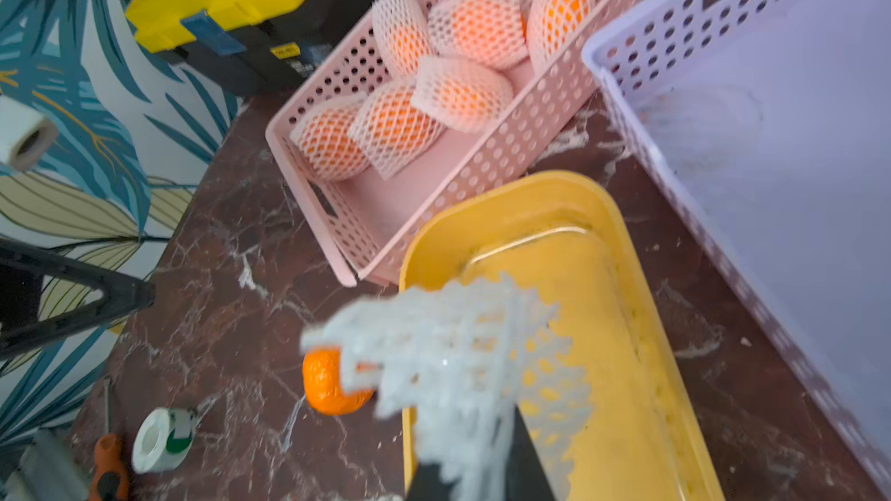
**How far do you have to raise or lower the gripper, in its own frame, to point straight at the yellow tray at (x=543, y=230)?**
0.073m down

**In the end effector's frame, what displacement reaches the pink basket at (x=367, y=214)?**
0.123m to the left, then 0.111m down, then 0.306m forward

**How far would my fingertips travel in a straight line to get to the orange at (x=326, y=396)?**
0.245m

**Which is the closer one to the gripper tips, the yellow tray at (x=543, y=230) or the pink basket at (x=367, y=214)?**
the yellow tray

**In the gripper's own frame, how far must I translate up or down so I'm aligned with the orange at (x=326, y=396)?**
0.168m down

